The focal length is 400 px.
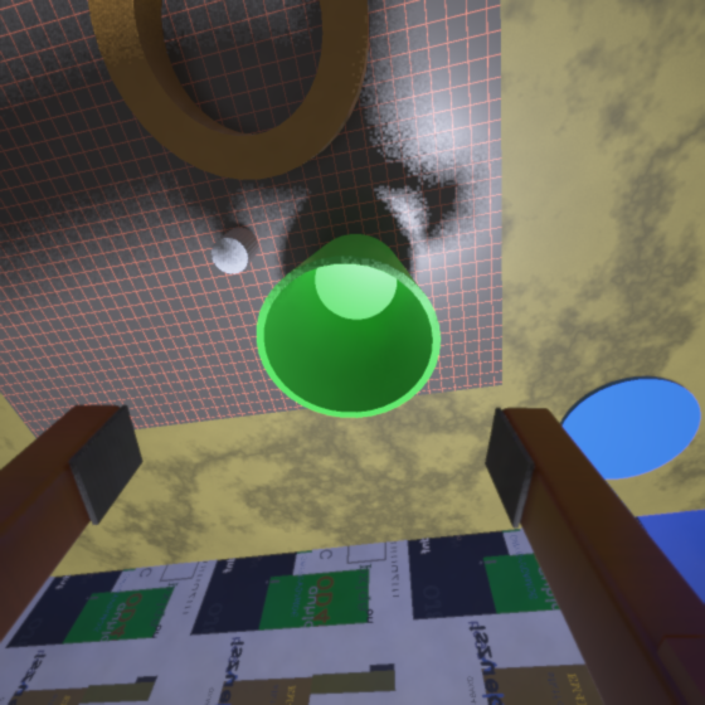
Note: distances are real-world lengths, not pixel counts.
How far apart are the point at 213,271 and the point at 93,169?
0.256 ft

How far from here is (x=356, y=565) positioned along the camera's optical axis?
24.62 inches

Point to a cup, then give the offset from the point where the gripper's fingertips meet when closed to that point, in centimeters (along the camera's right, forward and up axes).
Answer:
[349,330], offset (0.8, 13.2, 3.4)

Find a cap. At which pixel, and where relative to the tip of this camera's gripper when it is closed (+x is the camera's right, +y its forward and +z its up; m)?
(234, 251), offset (-0.051, 0.105, 0.074)

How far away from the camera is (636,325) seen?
0.792 ft

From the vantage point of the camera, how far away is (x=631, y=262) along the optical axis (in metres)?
0.22

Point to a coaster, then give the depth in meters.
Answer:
(633,424), 0.274 meters

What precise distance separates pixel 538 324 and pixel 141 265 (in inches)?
9.60

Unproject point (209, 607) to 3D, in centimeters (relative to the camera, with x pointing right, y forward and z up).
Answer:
(-22.6, 62.6, -40.4)

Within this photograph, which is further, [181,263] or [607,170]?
[181,263]

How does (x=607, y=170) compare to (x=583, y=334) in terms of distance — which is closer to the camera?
(x=607, y=170)

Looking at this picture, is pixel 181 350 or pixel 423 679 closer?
pixel 181 350

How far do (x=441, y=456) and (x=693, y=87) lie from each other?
0.826ft

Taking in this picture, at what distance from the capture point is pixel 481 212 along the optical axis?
212 millimetres

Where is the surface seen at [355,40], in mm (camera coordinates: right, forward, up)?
(1, 159, 125)

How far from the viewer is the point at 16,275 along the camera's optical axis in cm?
24.5

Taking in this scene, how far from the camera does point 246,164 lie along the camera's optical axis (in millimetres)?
184

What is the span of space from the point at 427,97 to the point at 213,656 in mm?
707

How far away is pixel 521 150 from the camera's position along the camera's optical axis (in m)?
0.20

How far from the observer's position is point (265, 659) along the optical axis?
1.780 feet
